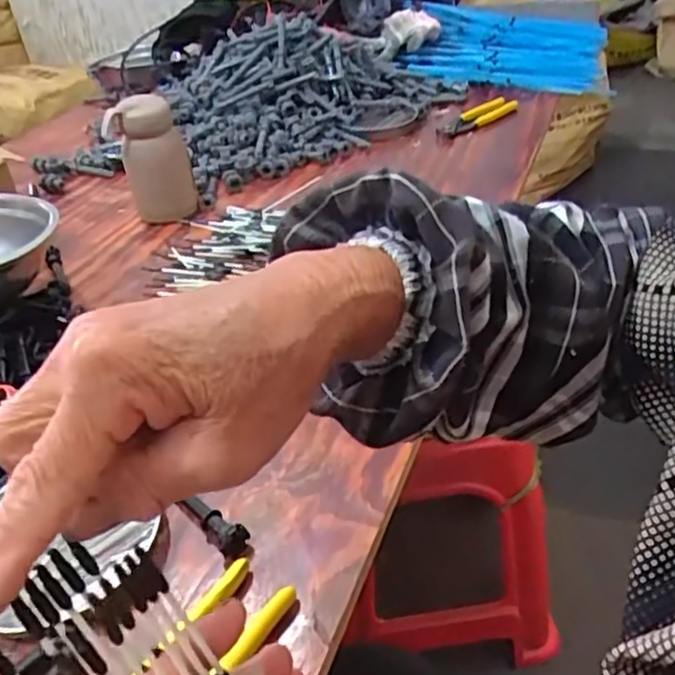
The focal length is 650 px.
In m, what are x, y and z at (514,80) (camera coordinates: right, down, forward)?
(0.292, -0.424, 1.079)

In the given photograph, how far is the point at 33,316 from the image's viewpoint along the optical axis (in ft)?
2.06

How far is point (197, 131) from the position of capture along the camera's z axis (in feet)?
3.11

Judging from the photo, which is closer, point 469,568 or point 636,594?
point 636,594

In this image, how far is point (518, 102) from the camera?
39.57 inches

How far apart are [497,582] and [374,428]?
0.87 m

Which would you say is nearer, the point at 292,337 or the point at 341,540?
the point at 292,337

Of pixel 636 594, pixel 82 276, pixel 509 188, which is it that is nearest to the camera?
pixel 636 594

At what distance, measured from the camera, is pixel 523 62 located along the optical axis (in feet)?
3.66

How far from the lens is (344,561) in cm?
41.2

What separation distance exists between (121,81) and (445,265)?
47.65 inches

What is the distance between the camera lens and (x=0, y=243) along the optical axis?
703mm

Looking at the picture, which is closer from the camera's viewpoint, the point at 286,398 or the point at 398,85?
the point at 286,398

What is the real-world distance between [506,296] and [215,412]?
135 mm

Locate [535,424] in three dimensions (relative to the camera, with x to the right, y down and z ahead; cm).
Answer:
(10.4, 4.6, 34.2)

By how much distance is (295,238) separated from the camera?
0.989 ft

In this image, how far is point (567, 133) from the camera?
205.1 centimetres

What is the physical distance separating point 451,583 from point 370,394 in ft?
2.82

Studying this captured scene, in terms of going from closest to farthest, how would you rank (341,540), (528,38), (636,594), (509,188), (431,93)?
(636,594) < (341,540) < (509,188) < (431,93) < (528,38)

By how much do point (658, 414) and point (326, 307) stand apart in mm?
181

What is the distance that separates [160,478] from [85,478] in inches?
0.96

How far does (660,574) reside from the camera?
26.6cm

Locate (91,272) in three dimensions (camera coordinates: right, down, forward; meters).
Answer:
(-0.284, -0.075, 0.753)
